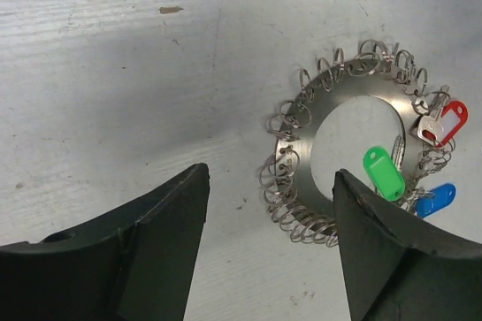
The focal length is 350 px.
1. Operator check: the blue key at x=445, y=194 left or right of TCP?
Right
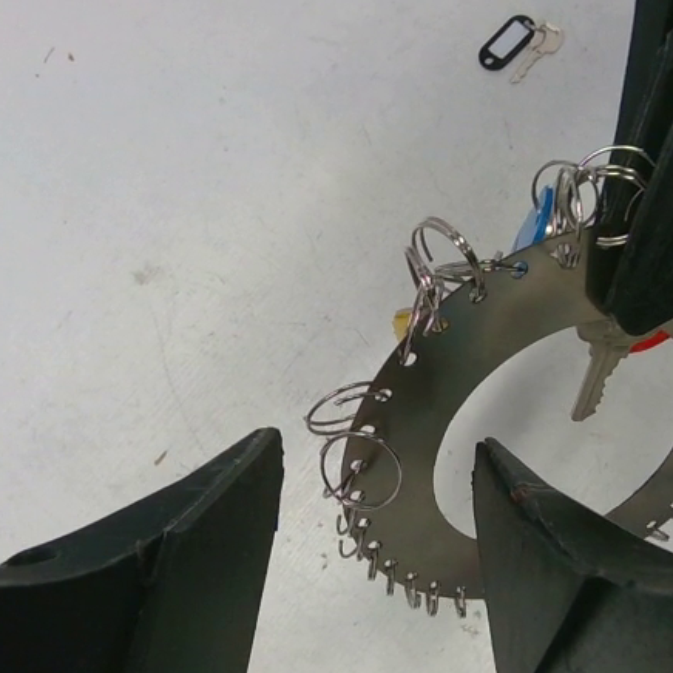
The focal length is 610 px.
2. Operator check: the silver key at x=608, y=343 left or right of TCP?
Right
